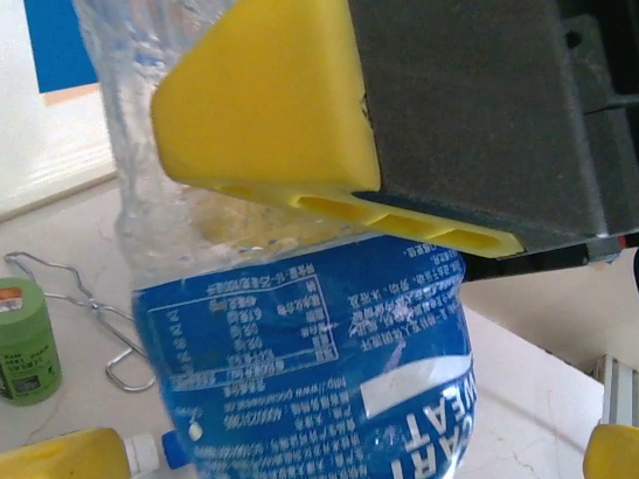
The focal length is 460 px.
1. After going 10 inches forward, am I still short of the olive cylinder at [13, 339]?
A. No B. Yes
A. No
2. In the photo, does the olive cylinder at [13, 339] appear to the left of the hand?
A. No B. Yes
B. Yes
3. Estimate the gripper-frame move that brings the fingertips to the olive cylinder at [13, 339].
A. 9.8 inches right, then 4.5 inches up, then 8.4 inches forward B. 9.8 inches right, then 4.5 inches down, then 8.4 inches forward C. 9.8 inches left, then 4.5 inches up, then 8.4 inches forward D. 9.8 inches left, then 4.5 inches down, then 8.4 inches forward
D. 9.8 inches left, then 4.5 inches down, then 8.4 inches forward
